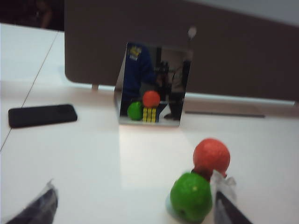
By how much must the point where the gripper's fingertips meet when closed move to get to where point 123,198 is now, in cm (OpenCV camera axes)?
(-5.1, 13.3, 32.7)

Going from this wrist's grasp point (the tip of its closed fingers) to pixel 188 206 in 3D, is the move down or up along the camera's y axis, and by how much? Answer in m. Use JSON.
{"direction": "down", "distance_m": 0.128}

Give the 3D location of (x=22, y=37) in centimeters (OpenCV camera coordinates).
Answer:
(-67.7, -38.8, 110.1)

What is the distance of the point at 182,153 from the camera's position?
57.8 cm

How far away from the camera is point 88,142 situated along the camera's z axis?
1.759 ft

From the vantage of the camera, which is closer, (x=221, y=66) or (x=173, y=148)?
(x=173, y=148)

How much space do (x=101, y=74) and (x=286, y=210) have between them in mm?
657

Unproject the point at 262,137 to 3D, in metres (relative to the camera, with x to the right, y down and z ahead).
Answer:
(0.376, 0.088, 0.737)

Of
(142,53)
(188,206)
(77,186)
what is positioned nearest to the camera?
(188,206)

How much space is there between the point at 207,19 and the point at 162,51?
9.80 inches

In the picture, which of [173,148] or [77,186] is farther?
[173,148]

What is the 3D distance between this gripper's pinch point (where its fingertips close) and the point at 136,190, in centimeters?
37.2

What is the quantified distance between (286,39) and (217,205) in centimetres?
96.0

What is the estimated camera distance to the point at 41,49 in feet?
3.29

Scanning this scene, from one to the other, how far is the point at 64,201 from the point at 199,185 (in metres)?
0.25

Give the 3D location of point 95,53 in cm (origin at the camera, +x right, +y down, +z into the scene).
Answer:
(-18.9, -19.6, 69.9)

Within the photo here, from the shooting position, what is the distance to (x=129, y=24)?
67.6 cm

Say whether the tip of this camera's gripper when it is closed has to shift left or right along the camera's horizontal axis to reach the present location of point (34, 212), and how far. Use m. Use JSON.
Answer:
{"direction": "left", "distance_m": 0.035}

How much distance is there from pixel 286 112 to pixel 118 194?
89.0cm

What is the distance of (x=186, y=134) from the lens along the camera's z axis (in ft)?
2.17

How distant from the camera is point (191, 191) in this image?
0.38 meters

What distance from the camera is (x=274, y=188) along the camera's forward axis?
0.54 metres

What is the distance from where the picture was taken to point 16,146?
47.7 centimetres

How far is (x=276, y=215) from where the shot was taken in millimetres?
465

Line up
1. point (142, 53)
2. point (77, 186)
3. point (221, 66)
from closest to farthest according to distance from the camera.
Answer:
1. point (77, 186)
2. point (142, 53)
3. point (221, 66)

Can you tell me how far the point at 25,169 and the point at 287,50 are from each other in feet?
3.25

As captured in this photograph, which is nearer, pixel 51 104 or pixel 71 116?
pixel 71 116
